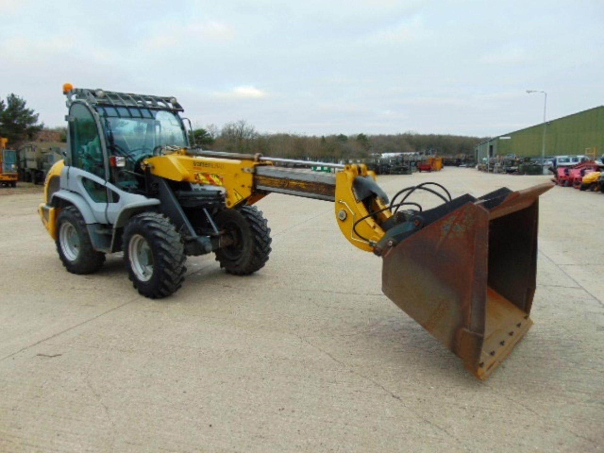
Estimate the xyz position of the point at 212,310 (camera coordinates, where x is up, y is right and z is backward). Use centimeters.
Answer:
(-93, -100, -562)

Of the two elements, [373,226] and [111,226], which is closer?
[373,226]

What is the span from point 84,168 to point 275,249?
357 centimetres

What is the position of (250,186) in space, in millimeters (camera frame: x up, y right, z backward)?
(456, -585, -5805)

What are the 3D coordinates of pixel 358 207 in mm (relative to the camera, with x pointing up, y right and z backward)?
(171, 519, -4637)

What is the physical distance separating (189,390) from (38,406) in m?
1.03

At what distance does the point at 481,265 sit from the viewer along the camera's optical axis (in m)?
3.60

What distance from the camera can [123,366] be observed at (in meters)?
4.16

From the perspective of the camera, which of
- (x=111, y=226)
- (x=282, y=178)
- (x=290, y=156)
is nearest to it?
(x=282, y=178)

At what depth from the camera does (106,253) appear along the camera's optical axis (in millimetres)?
7086

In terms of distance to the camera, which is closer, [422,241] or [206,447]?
[206,447]

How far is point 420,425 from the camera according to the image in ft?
10.8

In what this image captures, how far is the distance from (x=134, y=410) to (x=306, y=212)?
12.8 m

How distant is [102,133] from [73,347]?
3.03 metres

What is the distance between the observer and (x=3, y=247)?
950 cm

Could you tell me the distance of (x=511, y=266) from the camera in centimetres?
479

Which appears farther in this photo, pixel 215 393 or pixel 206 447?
pixel 215 393

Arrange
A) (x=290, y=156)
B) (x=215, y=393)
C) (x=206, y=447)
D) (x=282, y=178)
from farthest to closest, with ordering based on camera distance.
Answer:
(x=290, y=156) > (x=282, y=178) > (x=215, y=393) > (x=206, y=447)

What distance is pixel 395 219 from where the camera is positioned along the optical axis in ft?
14.8

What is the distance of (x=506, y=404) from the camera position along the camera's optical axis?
354 cm

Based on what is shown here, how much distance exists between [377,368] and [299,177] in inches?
83.8

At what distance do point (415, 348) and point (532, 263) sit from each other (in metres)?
1.34

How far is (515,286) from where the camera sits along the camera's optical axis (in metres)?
4.82
